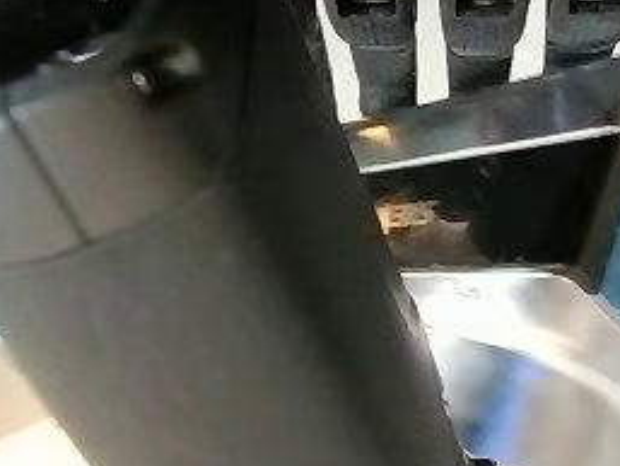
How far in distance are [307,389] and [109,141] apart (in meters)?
0.029

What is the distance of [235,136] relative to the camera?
0.063 metres

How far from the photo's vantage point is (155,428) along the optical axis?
7.1 cm

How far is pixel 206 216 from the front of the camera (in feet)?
0.204

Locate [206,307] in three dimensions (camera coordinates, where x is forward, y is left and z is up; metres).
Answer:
(0.065, 0.009, -0.007)

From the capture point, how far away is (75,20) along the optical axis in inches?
2.36

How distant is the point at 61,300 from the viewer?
2.52 inches

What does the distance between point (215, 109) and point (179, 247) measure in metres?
0.012

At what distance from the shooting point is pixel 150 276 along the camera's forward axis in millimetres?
63

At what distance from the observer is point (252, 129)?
0.064 metres

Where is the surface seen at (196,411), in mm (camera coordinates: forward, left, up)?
(69, 10, -17)

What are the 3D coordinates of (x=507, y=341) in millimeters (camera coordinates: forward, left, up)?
(126, -35, -19)

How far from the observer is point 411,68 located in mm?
157

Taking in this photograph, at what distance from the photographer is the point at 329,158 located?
7.3 centimetres

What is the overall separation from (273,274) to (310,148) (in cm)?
1.3
